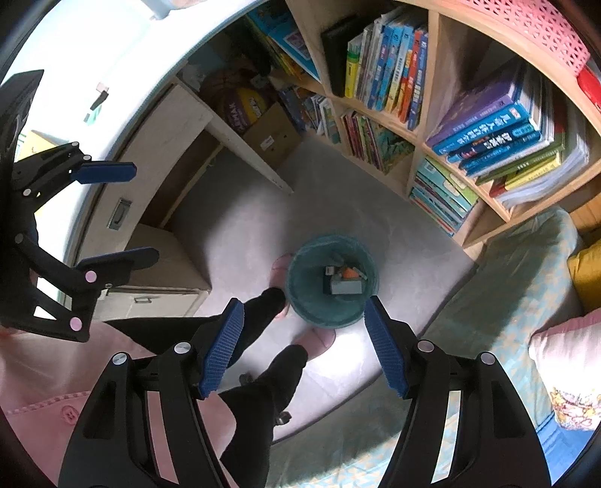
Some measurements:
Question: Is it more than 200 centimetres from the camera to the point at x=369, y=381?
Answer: no

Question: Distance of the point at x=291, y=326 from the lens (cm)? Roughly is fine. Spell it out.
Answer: eighty-eight centimetres

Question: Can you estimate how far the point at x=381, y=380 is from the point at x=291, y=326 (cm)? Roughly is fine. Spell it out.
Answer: forty-one centimetres

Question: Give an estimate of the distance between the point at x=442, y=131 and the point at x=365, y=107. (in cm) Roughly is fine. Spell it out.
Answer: twenty-three centimetres

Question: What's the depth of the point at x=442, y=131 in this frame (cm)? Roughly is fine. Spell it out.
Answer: thirty-eight centimetres

